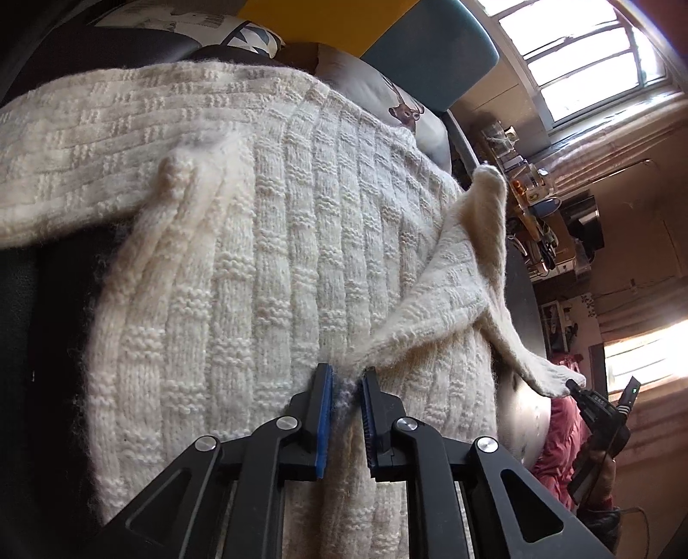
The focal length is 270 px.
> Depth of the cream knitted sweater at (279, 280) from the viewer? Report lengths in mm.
Approx. 110 millimeters
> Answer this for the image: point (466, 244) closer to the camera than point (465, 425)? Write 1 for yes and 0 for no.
0
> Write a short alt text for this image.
Gripper jaws at a cream knitted sweater in a lived-in room.
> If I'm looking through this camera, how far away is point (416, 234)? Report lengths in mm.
Approx. 194 millimeters
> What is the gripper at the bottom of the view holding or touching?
The cream knitted sweater
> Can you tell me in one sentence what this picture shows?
A gripper's two dark jaws reach toward a cream knitted sweater spread on a dark surface, with cushions, windows and a second gripper in the room behind.
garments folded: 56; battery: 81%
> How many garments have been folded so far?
56 garments have been folded so far.
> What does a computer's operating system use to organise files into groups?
Folders, also called directories
